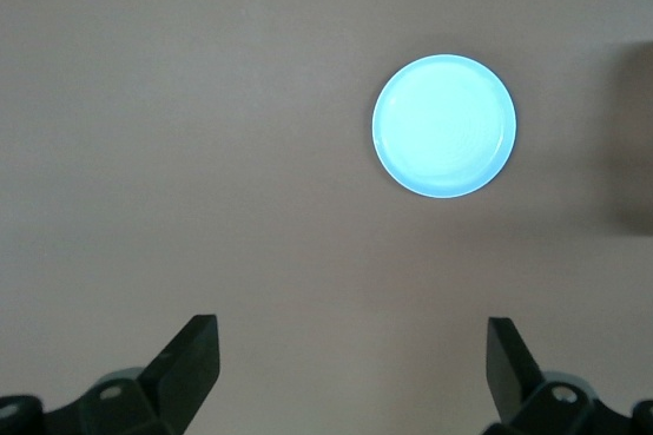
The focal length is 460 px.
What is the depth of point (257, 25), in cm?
61.2
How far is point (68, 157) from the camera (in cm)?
65.0
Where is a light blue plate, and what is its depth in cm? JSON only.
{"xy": [443, 120], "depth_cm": 60.6}
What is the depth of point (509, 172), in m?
0.619
